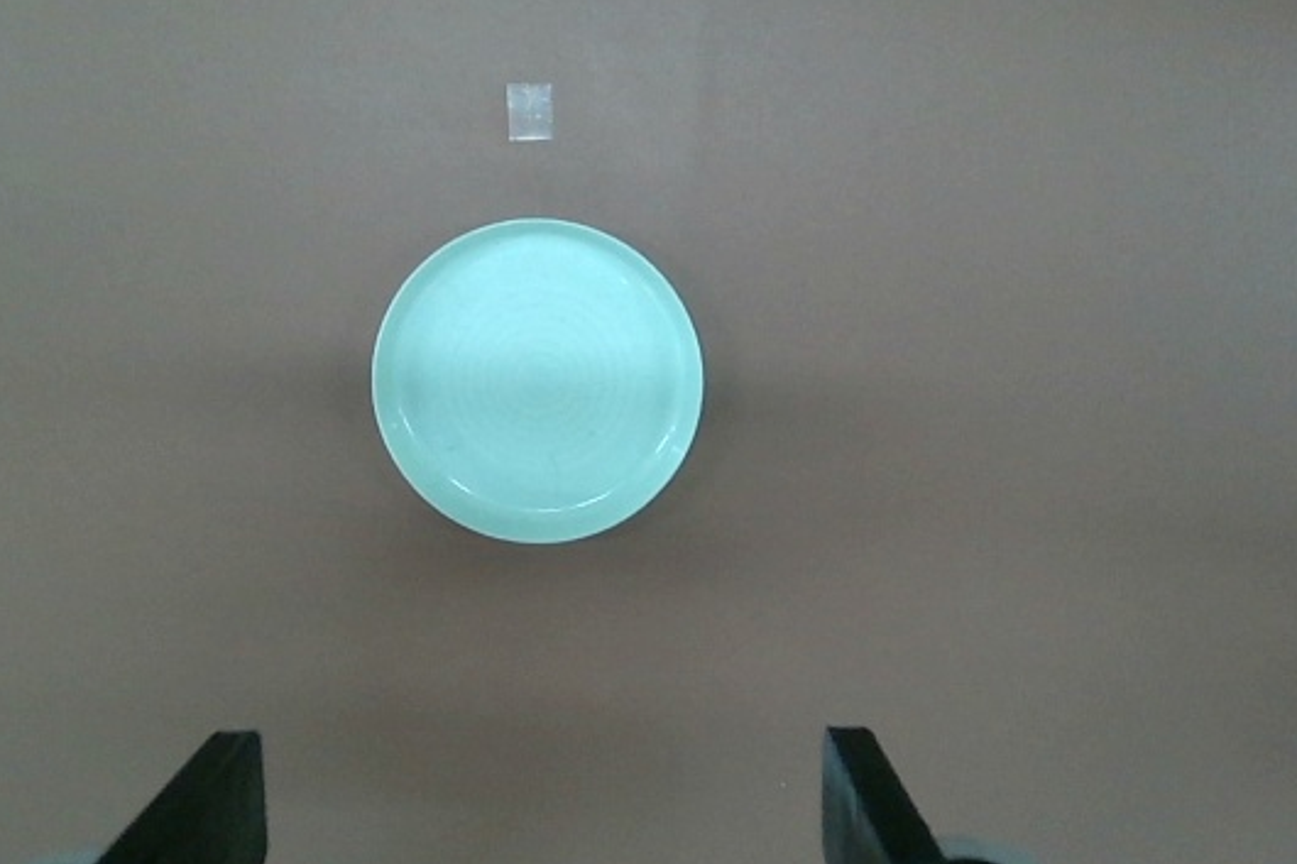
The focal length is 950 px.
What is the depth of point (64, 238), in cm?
51.8
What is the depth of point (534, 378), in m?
0.543
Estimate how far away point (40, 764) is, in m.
0.577
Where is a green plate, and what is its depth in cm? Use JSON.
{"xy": [539, 380], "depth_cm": 54.3}
